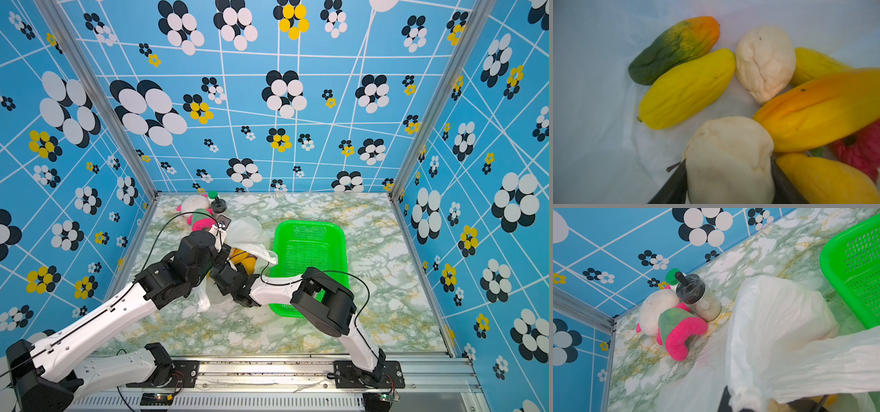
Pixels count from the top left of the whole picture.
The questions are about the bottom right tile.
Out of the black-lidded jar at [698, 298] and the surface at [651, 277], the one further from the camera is the surface at [651, 277].
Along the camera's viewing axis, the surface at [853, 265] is 33.1 cm out.
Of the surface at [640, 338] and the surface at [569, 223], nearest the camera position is the surface at [569, 223].
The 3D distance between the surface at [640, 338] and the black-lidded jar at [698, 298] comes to 26.3 cm.
